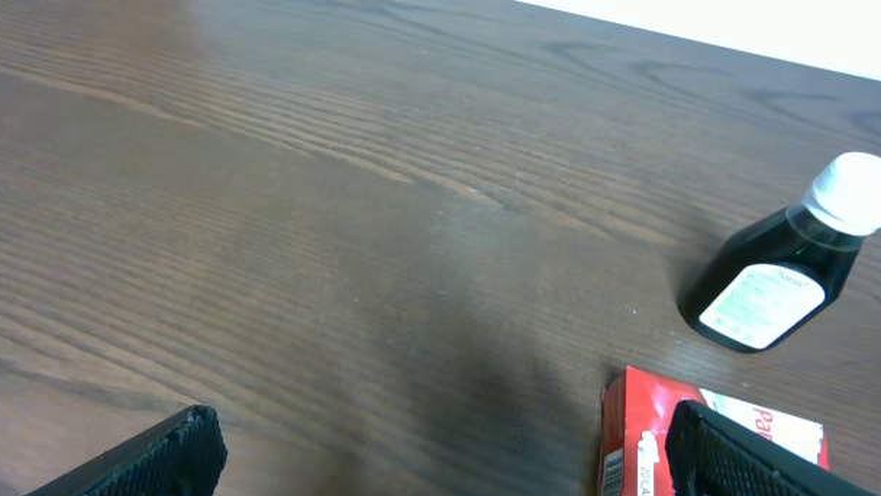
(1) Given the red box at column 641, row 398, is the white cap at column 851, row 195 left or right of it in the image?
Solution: Right
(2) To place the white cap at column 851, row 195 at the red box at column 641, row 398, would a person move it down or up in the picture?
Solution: Down
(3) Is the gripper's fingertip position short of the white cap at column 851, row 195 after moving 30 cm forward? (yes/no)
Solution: No
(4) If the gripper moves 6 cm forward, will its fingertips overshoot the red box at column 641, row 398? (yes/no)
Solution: No
